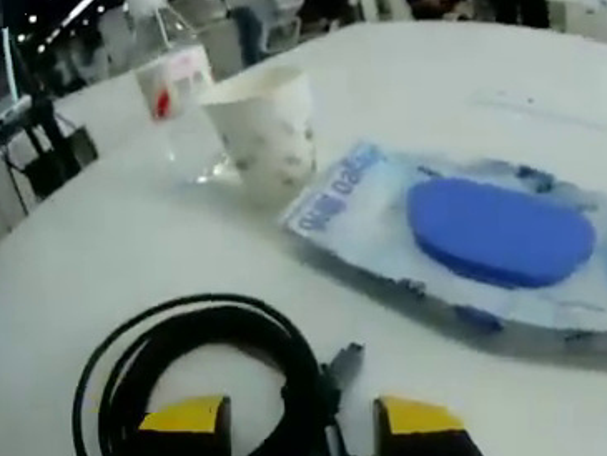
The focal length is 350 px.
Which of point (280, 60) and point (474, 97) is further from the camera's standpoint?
point (280, 60)

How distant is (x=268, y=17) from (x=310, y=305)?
10.325 ft

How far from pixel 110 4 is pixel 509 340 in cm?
583.8

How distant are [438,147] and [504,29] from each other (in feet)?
2.19

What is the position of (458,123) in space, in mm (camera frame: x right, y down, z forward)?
(136, -93, 281)

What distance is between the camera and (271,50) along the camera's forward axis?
2650 mm

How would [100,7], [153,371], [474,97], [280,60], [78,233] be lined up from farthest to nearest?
[100,7]
[280,60]
[474,97]
[78,233]
[153,371]

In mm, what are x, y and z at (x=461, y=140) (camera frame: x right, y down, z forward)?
(126, -71, 257)

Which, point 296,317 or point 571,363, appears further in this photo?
point 296,317

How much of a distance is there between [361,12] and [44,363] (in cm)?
366.2

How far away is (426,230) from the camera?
16.7cm

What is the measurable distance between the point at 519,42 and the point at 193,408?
29.49 inches

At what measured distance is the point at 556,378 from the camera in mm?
104

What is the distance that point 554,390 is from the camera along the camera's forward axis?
0.329ft

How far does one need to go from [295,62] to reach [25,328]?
598mm

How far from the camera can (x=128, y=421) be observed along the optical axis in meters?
0.12

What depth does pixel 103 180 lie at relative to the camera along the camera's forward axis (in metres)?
0.38

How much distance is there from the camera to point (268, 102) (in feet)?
0.63

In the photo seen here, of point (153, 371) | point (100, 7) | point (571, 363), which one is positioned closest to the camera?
point (571, 363)

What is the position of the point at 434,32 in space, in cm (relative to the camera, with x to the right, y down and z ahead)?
(28.9, -43.4, 65.6)

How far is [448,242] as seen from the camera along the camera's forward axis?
0.16 meters

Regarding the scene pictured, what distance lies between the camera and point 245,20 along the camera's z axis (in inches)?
111.18

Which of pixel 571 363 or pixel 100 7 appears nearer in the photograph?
pixel 571 363
